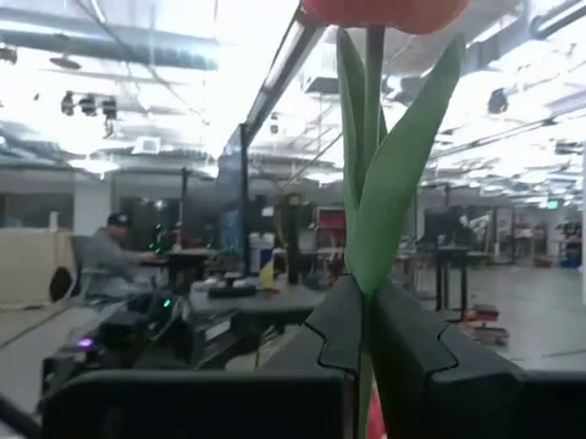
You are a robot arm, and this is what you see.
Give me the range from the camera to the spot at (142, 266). Somewhere near 149.3 inches.
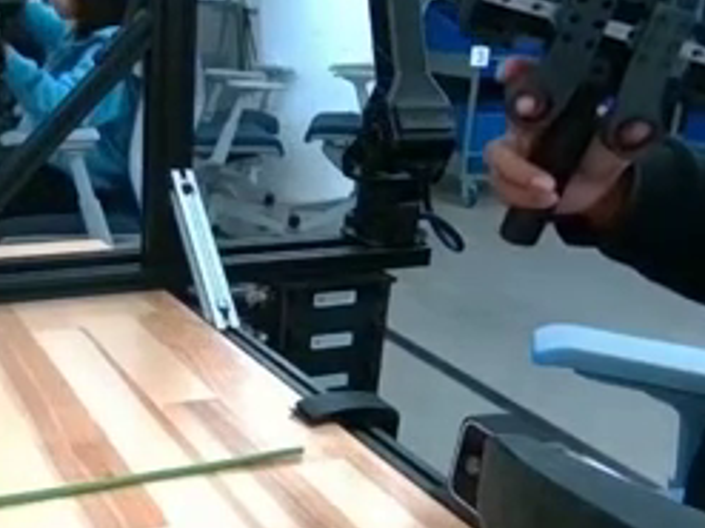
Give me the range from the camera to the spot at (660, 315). Somewhere near 142.3 inches.
